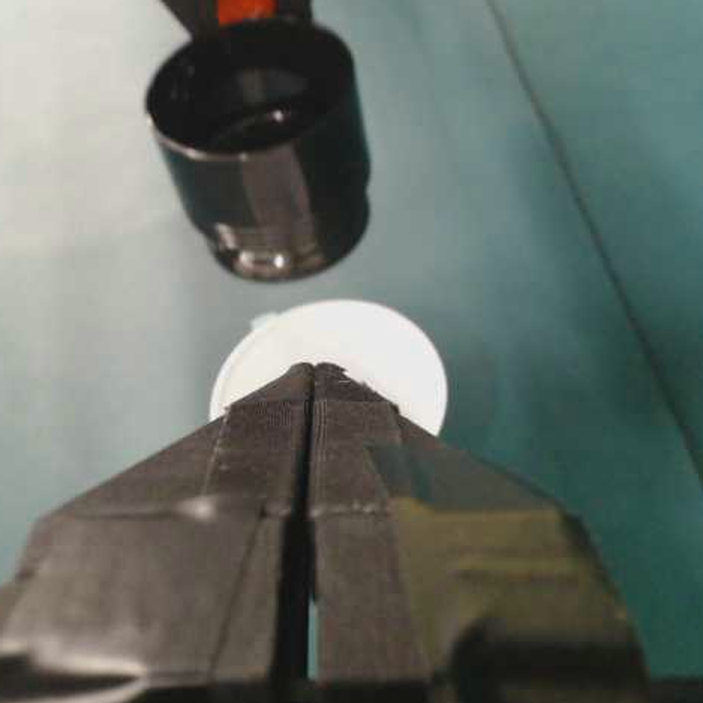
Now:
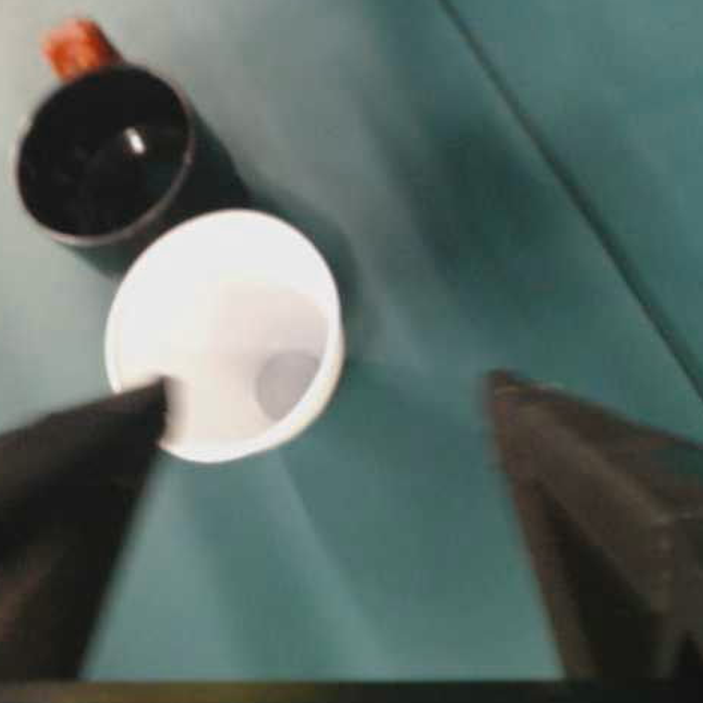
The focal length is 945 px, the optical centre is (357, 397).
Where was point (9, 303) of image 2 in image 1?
[108, 355]
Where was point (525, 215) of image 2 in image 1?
[611, 404]
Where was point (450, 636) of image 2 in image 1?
out of view
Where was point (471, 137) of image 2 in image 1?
[576, 328]
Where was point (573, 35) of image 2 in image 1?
[686, 271]
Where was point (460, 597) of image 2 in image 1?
out of view
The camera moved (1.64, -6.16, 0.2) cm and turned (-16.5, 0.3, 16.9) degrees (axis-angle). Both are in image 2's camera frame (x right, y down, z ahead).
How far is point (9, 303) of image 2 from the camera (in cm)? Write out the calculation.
Same point in image 1: (108, 355)
Lens distortion: small
Corrected for the turn = (108, 355) rotated by (16.5, -0.3, -16.9) degrees = (49, 156)
Shift in y = 156 - 303 = -147 px
Pixels from centre = 156 - 397 = -241 px
Depth = (focal length * move down - pixels from centre * move ahead) / shift = (945 * (-6.16) - (-241) * 0.2) / (-147) = (-5821.2 - (-48.2)) / (-147) = -5773 / (-147) = 39.3 cm
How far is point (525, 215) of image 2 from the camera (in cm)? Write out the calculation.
Same point in image 1: (611, 404)
Lens distortion: small
Corrected for the turn = (611, 404) rotated by (16.5, -0.3, -16.9) degrees = (568, 50)
Shift in y = 50 - 215 = -165 px
Pixels from centre = 50 - 397 = -347 px
Depth = (focal length * move down - pixels from centre * move ahead) / shift = (945 * (-6.16) - (-347) * 0.2) / (-165) = (-5821.2 - (-69.4)) / (-165) = -5751.8 / (-165) = 34.9 cm
